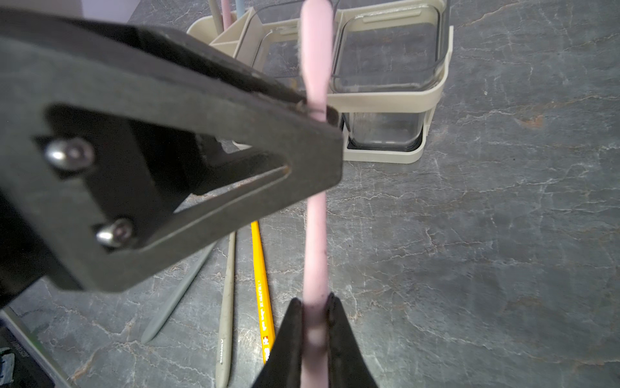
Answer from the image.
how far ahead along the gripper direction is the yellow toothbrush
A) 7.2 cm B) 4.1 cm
A
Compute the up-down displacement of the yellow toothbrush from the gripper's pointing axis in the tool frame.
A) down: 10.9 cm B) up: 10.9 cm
A
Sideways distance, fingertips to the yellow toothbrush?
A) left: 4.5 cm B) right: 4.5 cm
A
